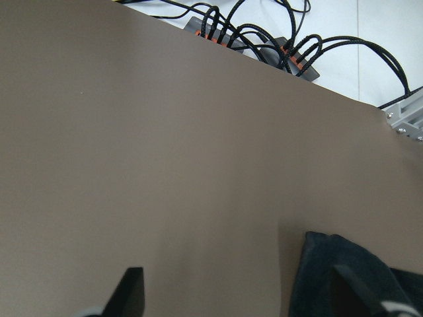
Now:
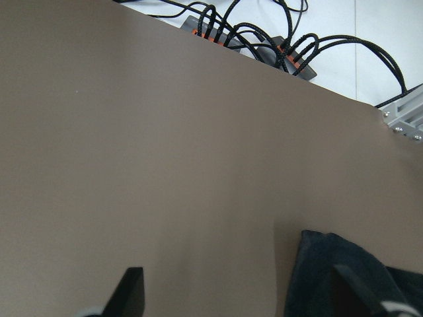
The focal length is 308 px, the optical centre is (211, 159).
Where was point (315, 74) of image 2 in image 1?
[318, 75]
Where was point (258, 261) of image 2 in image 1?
[262, 263]
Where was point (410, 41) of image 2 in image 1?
[412, 42]
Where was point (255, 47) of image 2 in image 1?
[258, 48]
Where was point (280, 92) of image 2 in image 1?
[284, 93]
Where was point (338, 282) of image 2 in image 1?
on the gripper
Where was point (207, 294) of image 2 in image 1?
[212, 296]
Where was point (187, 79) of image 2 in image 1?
[191, 80]
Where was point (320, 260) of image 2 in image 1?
[324, 261]
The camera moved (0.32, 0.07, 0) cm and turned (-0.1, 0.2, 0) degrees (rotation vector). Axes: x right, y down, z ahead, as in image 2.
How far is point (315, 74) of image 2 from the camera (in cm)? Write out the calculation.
Match in image 1: (318, 75)
Lens distortion: small
Without the rotation = (318, 75) rotated by (0.1, -0.2, 0) degrees = (317, 75)
Disparity in x = 317 - 315 = 2 px, too small to triangulate
Depth by eye: about 50.3 cm
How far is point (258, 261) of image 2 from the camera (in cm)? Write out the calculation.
Match in image 1: (262, 263)
Lens distortion: small
Without the rotation = (262, 263) rotated by (0.1, -0.2, 0) degrees = (261, 262)
Disparity in x = 261 - 258 = 3 px, too small to triangulate
Depth by eye: about 28.6 cm
